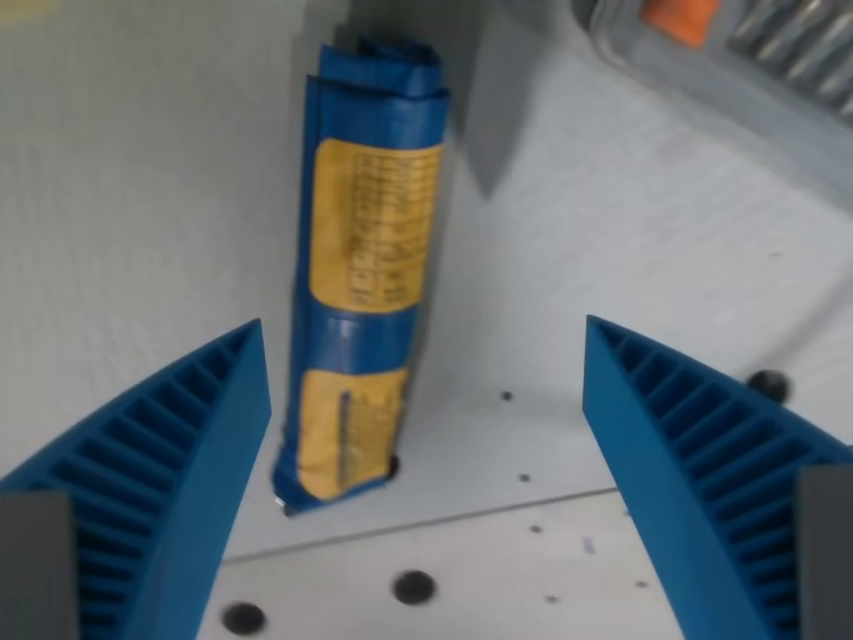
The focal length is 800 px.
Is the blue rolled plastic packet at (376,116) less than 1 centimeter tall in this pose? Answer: no
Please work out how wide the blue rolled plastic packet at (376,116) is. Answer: approx. 3.8 centimeters
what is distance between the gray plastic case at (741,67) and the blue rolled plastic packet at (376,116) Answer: approx. 10.2 centimeters
